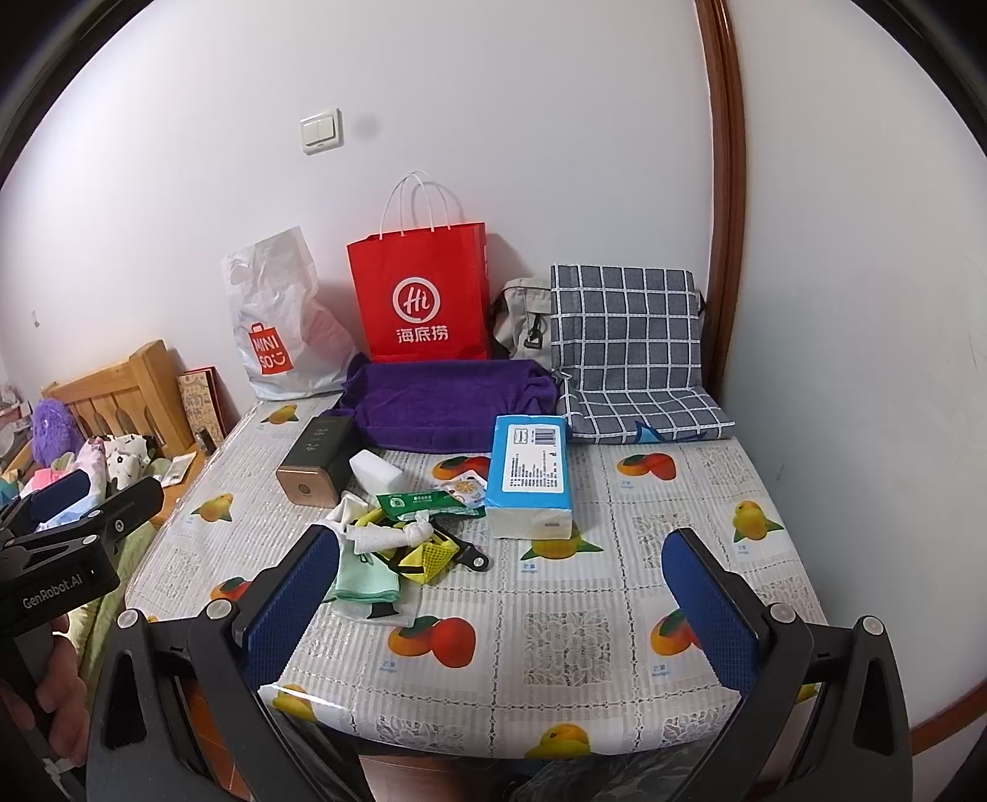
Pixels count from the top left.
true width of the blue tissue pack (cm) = 8.7
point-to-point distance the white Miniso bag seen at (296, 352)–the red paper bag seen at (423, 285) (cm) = 25.6
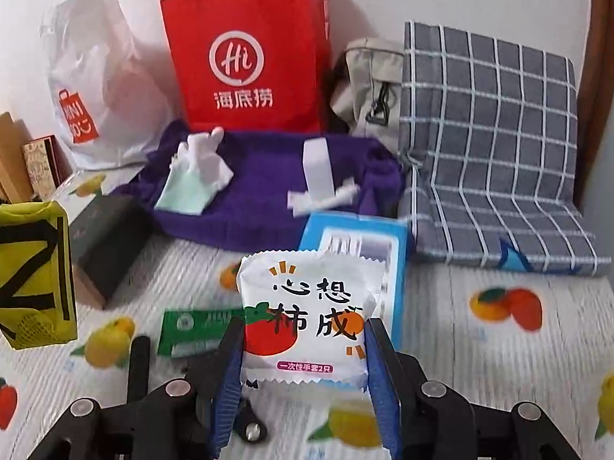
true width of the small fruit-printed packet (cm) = 4.3
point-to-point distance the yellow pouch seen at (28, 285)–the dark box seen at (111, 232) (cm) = 14.8
